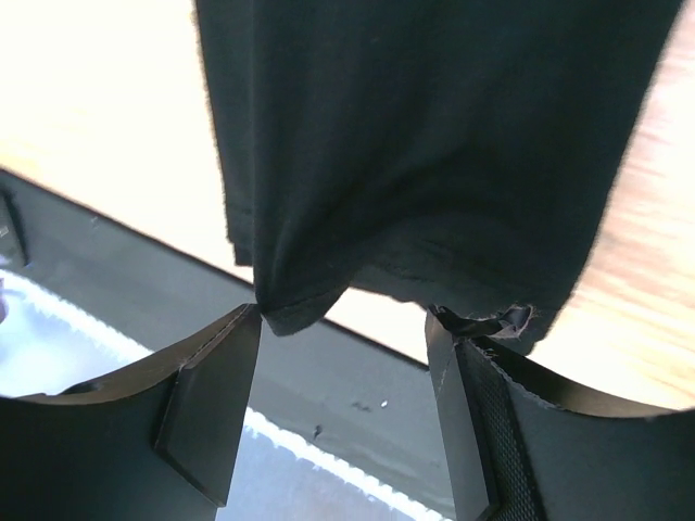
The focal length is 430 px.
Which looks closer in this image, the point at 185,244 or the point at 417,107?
the point at 417,107

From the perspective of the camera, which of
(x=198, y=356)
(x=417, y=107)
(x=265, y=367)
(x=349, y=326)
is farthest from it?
(x=265, y=367)

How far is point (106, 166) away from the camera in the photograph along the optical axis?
9.73 inches

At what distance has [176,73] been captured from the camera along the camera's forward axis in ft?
0.63

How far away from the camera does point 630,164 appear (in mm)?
131

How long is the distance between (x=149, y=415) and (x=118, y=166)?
0.693 feet

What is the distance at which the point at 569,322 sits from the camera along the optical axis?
0.17 m

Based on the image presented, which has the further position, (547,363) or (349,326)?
(349,326)

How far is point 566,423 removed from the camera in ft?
0.19

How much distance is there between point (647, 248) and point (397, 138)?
9.2cm

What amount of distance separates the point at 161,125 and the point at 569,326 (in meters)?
0.21

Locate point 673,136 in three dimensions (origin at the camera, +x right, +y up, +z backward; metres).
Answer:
(0.095, 0.036, -0.123)

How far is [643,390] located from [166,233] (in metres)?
0.25

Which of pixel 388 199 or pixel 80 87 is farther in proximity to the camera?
pixel 80 87

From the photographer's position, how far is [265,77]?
0.16 metres

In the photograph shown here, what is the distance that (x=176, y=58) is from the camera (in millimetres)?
188

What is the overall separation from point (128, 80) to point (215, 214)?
7.6 cm

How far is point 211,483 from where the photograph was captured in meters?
0.10

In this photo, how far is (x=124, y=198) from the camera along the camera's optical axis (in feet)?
0.83

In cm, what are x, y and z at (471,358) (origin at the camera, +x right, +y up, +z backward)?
(3.0, -2.4, -10.4)

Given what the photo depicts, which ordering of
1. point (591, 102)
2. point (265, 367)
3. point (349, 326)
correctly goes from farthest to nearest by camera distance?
point (265, 367) → point (349, 326) → point (591, 102)

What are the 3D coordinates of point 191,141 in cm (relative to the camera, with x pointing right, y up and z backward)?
(-7.7, 5.8, -20.8)

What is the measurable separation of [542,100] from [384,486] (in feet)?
0.83
